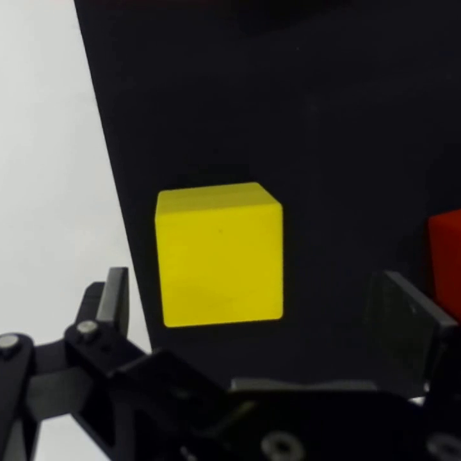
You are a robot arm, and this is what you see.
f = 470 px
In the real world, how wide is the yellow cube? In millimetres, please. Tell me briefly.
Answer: Looks like 51 mm.
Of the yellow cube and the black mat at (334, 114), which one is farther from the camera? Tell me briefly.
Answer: It's the black mat.
